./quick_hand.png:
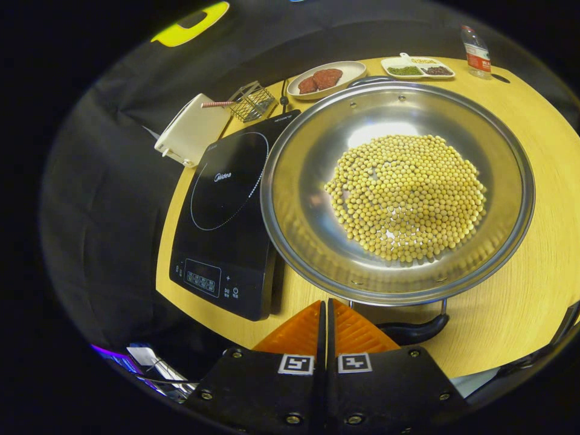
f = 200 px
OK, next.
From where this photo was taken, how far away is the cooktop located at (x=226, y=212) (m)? 0.264
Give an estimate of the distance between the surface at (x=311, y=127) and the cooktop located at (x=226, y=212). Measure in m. 0.169
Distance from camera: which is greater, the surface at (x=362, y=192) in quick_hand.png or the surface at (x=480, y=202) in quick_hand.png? surface at (x=362, y=192) in quick_hand.png
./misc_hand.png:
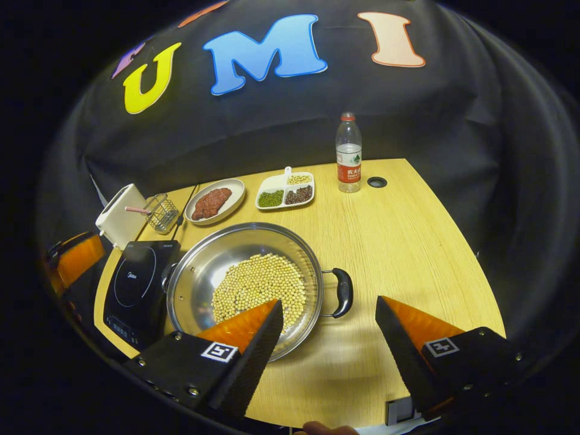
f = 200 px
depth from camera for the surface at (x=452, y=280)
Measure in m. 0.221
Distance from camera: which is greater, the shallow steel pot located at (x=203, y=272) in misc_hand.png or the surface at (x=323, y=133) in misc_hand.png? surface at (x=323, y=133) in misc_hand.png
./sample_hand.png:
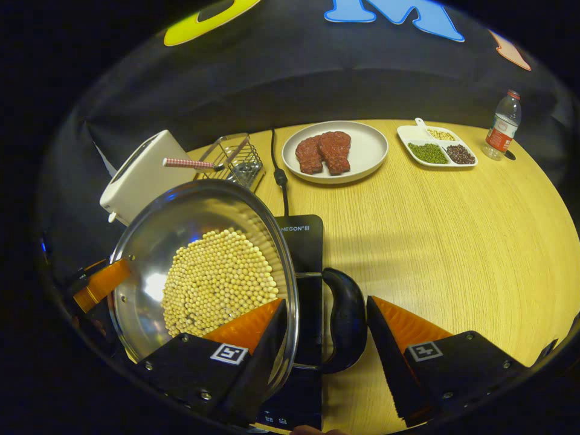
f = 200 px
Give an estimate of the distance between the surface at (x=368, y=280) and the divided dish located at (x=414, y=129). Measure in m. 0.386
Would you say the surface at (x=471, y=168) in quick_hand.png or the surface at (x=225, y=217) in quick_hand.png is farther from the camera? surface at (x=225, y=217) in quick_hand.png
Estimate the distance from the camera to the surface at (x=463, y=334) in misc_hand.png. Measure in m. 0.049
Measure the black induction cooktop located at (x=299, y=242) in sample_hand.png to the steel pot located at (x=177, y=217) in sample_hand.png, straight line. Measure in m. 0.163
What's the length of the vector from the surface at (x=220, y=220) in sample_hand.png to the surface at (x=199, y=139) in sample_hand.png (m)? 0.461
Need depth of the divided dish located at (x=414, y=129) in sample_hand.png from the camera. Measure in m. 0.331
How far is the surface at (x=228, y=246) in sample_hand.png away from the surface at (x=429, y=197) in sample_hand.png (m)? 0.296
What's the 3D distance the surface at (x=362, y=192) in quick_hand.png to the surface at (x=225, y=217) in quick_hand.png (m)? 0.184
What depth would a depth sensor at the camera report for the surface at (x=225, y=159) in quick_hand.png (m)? 0.323
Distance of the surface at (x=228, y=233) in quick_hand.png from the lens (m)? 0.247
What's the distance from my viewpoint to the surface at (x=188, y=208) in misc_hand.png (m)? 0.549
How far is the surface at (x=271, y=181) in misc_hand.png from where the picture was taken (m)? 0.565
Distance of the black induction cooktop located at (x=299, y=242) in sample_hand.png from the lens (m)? 0.193
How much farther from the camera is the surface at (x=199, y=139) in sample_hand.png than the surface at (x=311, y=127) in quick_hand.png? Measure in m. 0.307
